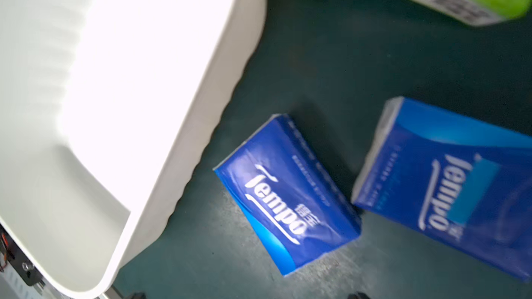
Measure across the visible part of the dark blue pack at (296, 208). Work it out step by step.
Physical size ≈ 7.5 cm
Edge pixels: (249, 137), (326, 253)
Size in the image = √((326 − 249)² + (253 − 137)²) = 139 px
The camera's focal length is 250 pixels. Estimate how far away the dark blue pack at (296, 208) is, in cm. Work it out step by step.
Depth = focal length × physical size / size in the image = 250 × 7.5 / 139 = 13.5 cm
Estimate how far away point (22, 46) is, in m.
0.194
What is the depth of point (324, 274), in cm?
17.0
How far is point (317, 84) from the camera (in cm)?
15.4
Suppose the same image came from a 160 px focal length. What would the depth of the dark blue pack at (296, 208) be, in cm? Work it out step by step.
Depth = focal length × physical size / size in the image = 160 × 7.5 / 139 = 8.6 cm
